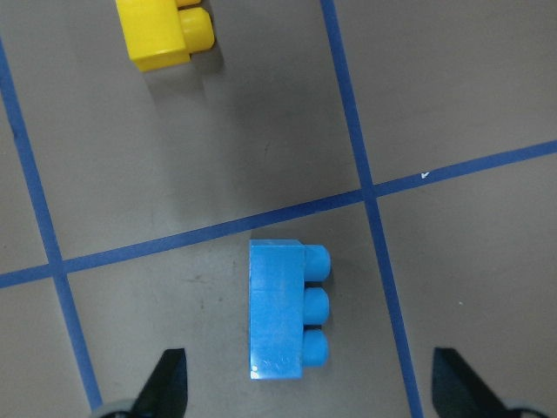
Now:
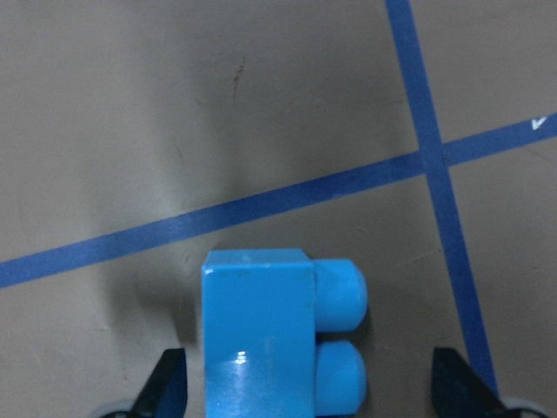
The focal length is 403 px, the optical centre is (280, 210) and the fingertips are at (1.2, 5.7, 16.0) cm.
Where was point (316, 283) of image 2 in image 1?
[305, 256]
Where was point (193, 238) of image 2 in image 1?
[241, 232]
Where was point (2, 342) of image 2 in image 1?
[138, 286]
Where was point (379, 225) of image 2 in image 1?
[339, 227]
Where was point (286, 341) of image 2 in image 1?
[290, 284]
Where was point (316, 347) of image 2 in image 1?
[304, 288]
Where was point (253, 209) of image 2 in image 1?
[273, 218]
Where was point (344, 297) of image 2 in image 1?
[318, 263]
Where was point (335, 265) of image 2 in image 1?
[315, 247]
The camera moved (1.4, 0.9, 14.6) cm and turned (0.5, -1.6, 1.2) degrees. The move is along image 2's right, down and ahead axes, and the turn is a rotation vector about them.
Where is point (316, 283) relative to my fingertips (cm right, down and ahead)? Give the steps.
Match in image 1: (305, 256)
Lens distortion: small
With the camera's turn undone = (305, 256) rotated by (-0.5, 1.6, -1.2) degrees = (317, 259)
Shift in y = 259 - 283 = -24 px
Pixels from centre = 259 - 210 = 49 px
Depth = (focal length · move down - pixels from centre · move ahead) / shift = (403 · 0.9 - 49 · 14.6) / (-24) = (362.7 - 715.4) / (-24) = -352.7 / (-24) = 14.7 cm
Right of the camera = (x - centre x) · depth / focal length = (316 - 280) · 14.7 / 403 = 1.3 cm
Down from the camera = (y - centre y) · depth / focal length = (283 - 210) · 14.7 / 403 = 2.7 cm
From the fingertips = (right, down, depth) - fingertips = (1.3, 2.7, 14.7) - (1.2, 5.7, 16.0) = (0.1, -3.0, -1.3) cm
Between the fingers? no
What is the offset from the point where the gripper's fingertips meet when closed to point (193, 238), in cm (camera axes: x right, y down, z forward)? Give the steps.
Match in image 1: (241, 232)
Lens distortion: small
With the camera's turn undone = (241, 232) rotated by (-0.5, 1.6, -1.2) degrees = (253, 236)
Shift in x = 253 - 193 = 60 px
Pixels from centre = 253 - 280 = -27 px
Depth = (focal length · move right - pixels from centre · move ahead) / shift = (403 · 1.4 - (-27) · 14.6) / 60 = (564.2 - (-394.2)) / 60 = 958.4 / 60 = 16.0 cm
Right of the camera = (x - centre x) · depth / focal length = (193 - 280) · 16.0 / 403 = -3.5 cm
Down from the camera = (y - centre y) · depth / focal length = (238 - 210) · 16.0 / 403 = 1.1 cm
From the fingertips = (right, down, depth) - fingertips = (-3.5, 1.1, 16.0) - (1.2, 5.7, 16.0) = (-4.7, -4.6, 0.0) cm
Between the fingers? no
